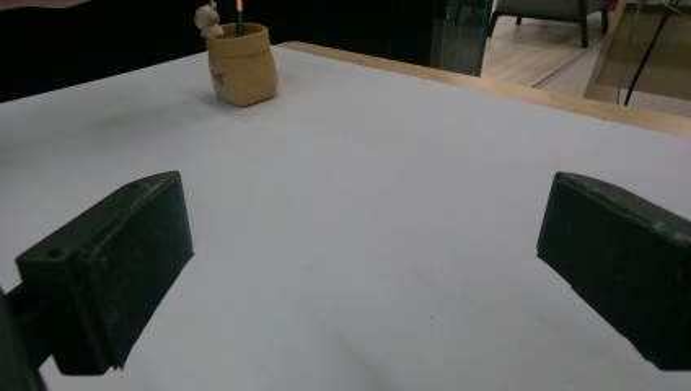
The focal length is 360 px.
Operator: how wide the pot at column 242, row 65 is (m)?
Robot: 0.072 m
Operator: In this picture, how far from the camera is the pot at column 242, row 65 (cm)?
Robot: 38.5 cm
